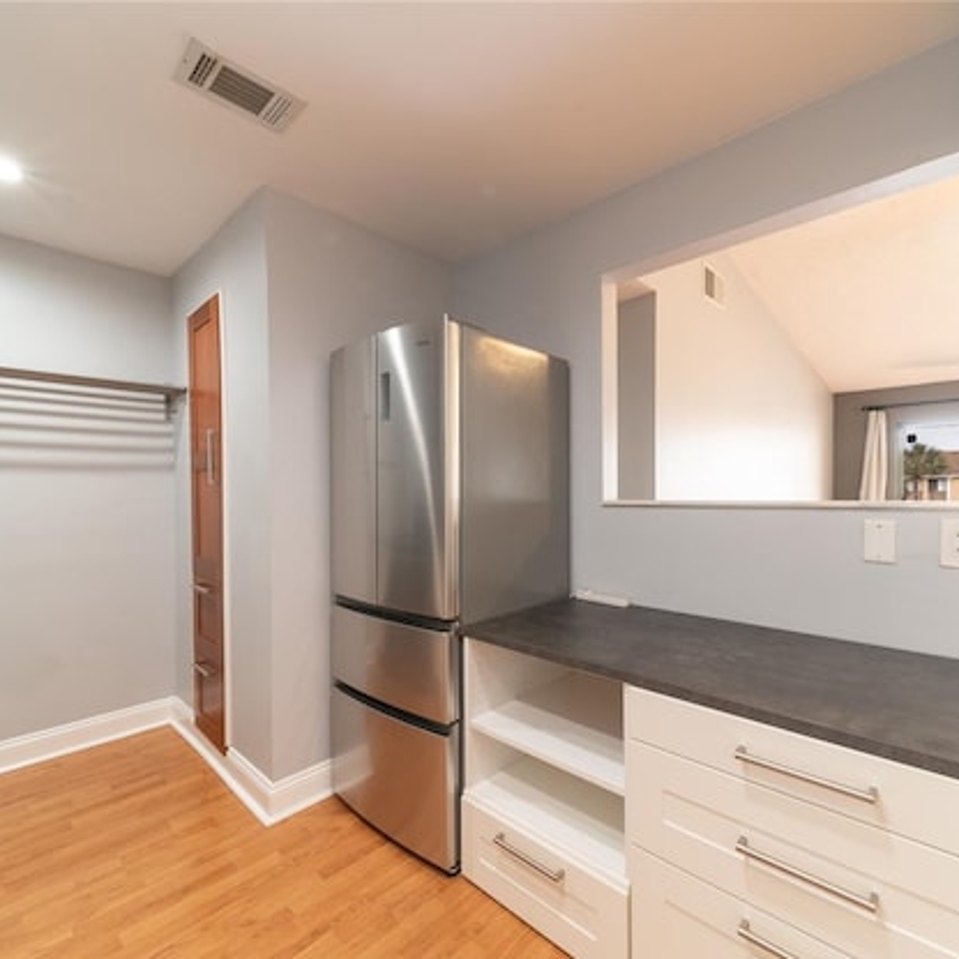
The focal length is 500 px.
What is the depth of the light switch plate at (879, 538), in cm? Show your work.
Edge pixels: (879, 518), (879, 563)
Real size ~ 12.3 cm
Size in the image = 563 - 518 = 45 px
Distance = focal length * real size / size in the image = 500 * 12.3 / 45 = 136.7 cm
